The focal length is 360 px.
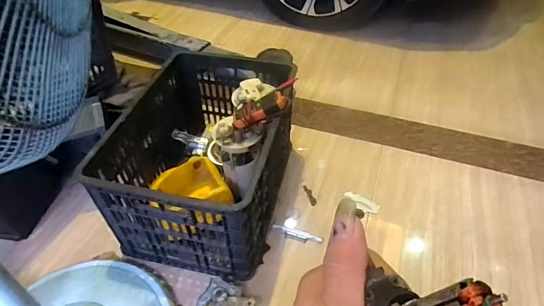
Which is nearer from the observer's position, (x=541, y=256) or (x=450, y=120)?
(x=541, y=256)

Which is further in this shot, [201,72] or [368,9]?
[368,9]

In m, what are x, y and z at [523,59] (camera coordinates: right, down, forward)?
(0.940, -0.348, 1.364)

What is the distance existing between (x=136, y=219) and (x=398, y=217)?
0.63m

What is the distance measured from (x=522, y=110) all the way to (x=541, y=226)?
1.489ft

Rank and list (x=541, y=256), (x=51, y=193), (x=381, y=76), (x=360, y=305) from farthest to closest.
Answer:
1. (x=381, y=76)
2. (x=51, y=193)
3. (x=541, y=256)
4. (x=360, y=305)

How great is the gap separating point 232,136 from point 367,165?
43.5cm

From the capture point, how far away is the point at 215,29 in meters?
1.59

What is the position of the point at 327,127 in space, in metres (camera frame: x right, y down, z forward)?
(0.178, -0.081, 1.171)

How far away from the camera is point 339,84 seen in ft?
4.40

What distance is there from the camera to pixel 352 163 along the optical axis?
1.05 m

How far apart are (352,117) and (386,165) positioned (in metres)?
0.23

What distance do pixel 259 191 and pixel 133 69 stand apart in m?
1.00

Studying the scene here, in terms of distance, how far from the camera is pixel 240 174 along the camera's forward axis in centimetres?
86.9

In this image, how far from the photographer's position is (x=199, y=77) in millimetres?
1000

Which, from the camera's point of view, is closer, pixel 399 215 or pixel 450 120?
pixel 399 215

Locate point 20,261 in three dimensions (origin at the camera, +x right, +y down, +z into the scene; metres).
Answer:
(-0.577, 0.249, 0.836)

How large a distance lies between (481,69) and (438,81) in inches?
7.41

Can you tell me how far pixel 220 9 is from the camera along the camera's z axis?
1.74 meters

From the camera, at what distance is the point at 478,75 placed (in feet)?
4.34

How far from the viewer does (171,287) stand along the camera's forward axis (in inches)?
30.88

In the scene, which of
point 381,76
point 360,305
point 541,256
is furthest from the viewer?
point 381,76

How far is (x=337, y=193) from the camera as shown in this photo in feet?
3.19
